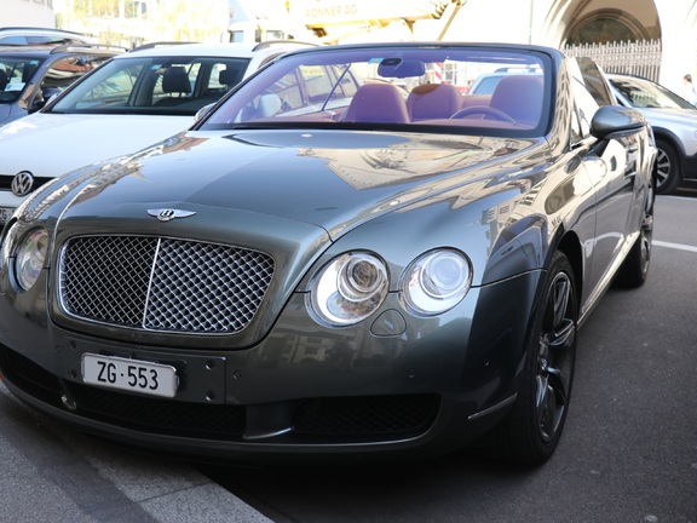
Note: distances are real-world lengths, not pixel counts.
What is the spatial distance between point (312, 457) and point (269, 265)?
59 centimetres

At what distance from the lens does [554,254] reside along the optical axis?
10.9 feet

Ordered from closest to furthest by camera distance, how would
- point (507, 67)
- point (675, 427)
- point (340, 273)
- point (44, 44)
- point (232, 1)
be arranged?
point (340, 273)
point (675, 427)
point (507, 67)
point (44, 44)
point (232, 1)

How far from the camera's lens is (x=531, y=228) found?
10.4 ft

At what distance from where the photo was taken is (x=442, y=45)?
493 cm

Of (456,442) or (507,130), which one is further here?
(507,130)

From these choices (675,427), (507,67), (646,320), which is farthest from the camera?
(646,320)

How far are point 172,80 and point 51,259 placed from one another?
15.1 feet

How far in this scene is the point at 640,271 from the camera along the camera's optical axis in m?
6.25

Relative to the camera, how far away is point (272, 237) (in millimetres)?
2896

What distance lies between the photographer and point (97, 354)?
9.85 ft

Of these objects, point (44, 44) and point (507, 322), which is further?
point (44, 44)

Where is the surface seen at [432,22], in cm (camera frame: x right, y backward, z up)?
(273, -3095, 776)

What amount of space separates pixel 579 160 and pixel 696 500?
1.56 m

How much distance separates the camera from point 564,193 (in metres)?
3.63

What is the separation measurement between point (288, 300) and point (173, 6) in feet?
180

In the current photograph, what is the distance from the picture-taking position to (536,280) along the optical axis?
306cm

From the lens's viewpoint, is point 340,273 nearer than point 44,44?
Yes

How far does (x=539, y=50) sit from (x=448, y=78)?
468mm

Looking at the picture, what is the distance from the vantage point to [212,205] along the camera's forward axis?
121 inches

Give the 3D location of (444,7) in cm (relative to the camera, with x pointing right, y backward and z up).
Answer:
(304, -3015, 802)

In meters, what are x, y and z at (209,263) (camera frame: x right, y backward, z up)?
(-0.43, -2.94, -0.01)

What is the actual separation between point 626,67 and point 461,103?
2037 cm
